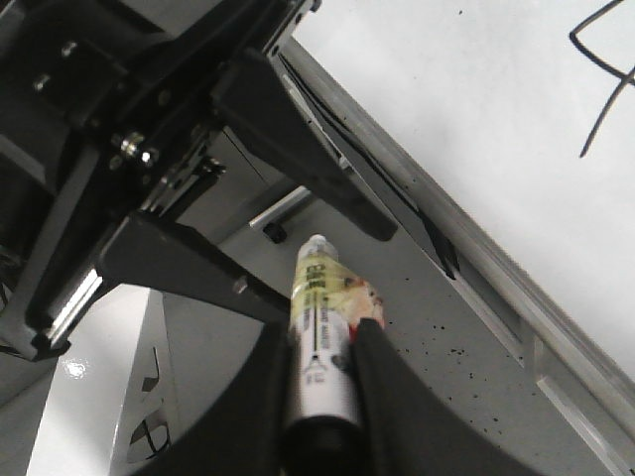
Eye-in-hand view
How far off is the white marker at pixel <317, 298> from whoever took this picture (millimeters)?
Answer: 118
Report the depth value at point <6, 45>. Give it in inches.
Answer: 5.5
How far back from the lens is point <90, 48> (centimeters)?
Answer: 13.8
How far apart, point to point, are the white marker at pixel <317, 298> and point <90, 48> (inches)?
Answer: 3.8
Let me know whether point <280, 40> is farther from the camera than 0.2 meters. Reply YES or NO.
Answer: NO.
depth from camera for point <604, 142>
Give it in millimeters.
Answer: 211
